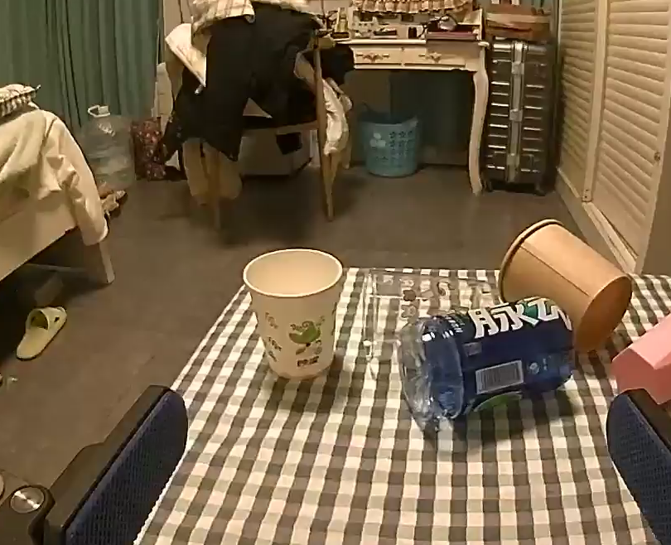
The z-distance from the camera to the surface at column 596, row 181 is 5.8 ft.
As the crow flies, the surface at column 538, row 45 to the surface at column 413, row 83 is 2.3 ft.
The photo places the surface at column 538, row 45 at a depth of 6.4 ft.
